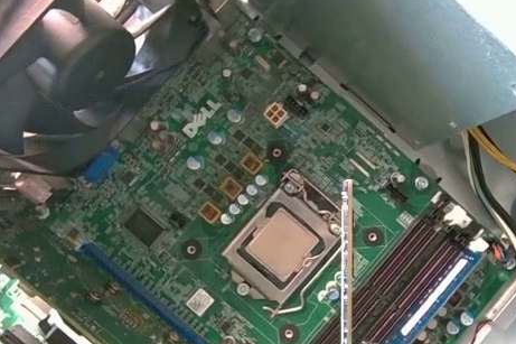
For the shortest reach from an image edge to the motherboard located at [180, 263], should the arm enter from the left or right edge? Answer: left
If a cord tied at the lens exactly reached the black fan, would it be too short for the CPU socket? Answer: yes
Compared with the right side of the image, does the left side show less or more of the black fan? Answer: more
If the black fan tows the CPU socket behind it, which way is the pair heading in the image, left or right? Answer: left
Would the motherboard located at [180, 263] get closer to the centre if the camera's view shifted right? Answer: no
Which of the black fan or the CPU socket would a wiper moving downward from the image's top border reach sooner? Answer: the black fan
